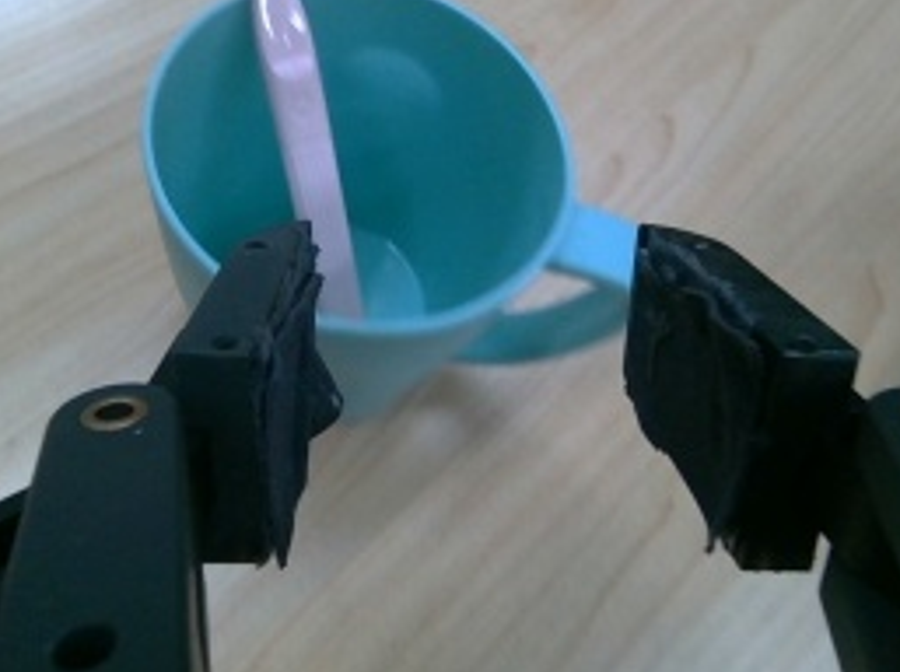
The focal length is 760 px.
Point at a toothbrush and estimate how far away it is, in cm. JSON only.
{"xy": [281, 29], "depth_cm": 16.9}
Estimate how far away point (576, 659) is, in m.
0.215
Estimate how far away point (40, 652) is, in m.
0.049
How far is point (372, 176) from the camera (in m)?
0.227
